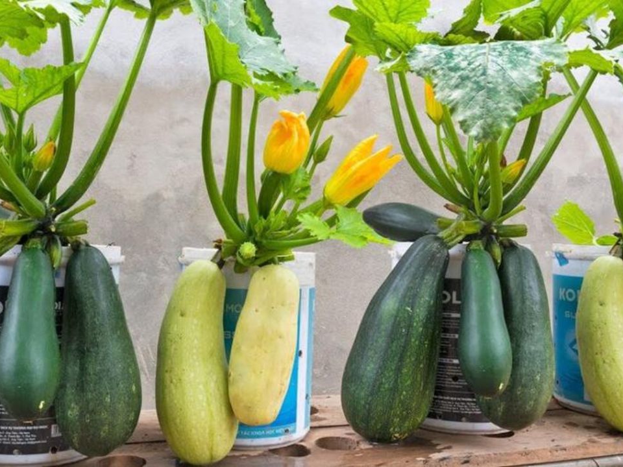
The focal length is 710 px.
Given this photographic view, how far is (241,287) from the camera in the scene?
0.72 meters

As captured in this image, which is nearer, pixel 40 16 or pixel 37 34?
pixel 40 16

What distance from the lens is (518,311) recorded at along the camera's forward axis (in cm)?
74

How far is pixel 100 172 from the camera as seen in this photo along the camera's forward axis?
1.26m

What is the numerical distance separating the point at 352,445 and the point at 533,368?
21cm

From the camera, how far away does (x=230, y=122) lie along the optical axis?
0.73 metres

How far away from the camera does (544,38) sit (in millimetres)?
709

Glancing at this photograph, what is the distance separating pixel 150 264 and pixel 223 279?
627 mm

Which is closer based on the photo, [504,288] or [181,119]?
[504,288]

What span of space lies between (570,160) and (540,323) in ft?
3.53

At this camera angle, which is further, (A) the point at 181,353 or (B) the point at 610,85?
(B) the point at 610,85

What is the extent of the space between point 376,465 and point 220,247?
0.87ft

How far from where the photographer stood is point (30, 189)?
2.12 feet

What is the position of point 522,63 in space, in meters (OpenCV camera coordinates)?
(0.18, -0.14, 0.60)

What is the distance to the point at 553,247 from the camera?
3.17ft

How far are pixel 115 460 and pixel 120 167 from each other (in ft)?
2.30

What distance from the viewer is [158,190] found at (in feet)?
4.31

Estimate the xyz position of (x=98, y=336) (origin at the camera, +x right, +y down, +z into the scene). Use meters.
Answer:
(-0.19, 0.09, 0.62)

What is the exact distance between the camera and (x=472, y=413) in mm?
789

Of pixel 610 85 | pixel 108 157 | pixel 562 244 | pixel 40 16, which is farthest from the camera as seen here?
pixel 610 85

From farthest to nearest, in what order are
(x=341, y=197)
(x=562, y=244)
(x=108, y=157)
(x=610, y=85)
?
(x=610, y=85) > (x=108, y=157) > (x=562, y=244) > (x=341, y=197)

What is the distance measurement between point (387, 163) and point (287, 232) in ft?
0.41

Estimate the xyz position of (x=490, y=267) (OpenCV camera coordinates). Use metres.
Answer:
(0.18, 0.03, 0.73)
